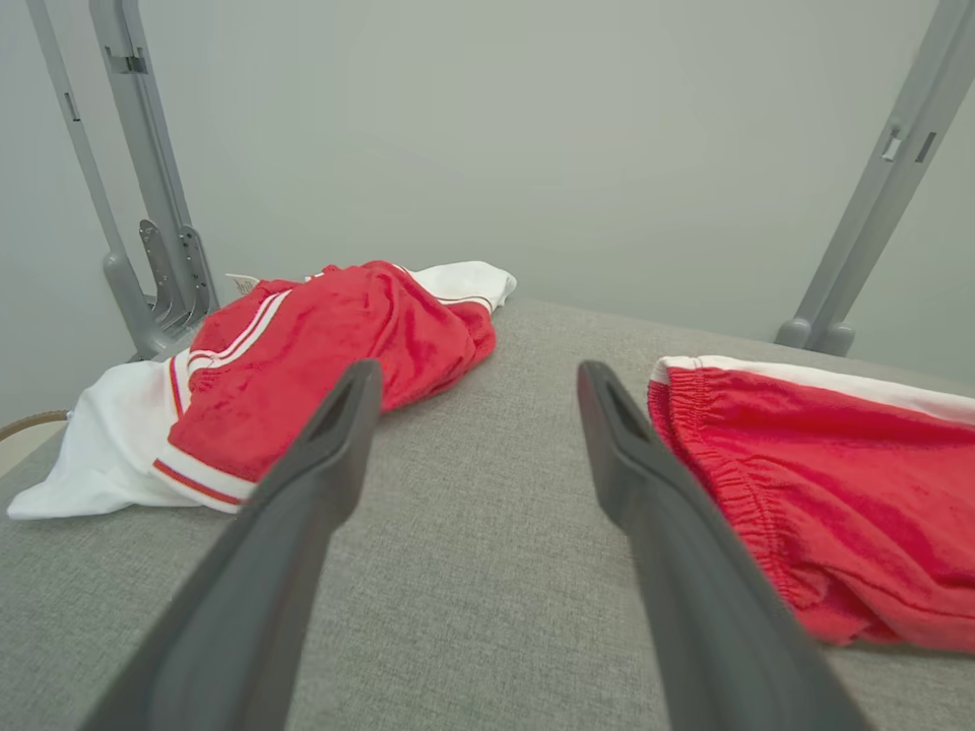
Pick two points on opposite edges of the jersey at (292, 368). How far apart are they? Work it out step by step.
Real size ~ 33.4 cm
Edges: (34, 519), (477, 261)
Size in pixels = sqrt((477 - 34)**2 + (519 - 261)**2) = 513 px
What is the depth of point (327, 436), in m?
0.09
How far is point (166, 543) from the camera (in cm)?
22.3
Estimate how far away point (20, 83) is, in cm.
53.5
